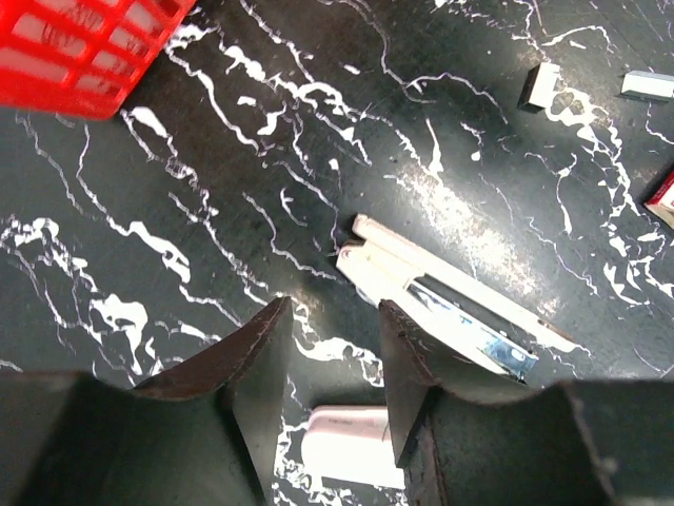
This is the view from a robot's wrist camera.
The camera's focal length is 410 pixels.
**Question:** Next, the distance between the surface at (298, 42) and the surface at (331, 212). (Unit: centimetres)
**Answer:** 11

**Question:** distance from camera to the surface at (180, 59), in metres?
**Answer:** 0.26

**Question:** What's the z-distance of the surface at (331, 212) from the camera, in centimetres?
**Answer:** 27

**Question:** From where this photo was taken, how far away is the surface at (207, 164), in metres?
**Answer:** 0.26

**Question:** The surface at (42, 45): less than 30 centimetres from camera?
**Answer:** yep

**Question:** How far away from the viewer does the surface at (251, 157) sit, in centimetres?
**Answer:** 26

